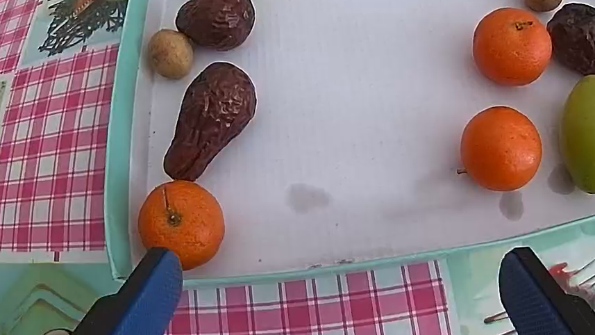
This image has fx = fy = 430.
(1) Determine whether the brown wrinkly fruit seen at <218, 104> is down or up from the tray seen at <357, 51> in the image.
Solution: down
(2) Which direction, right or left, gets the tray seen at <357, 51> over to the brown wrinkly fruit seen at <218, 104>?
Solution: left
(3) The brown wrinkly fruit seen at <218, 104> narrower than 0.05 m?
Solution: yep
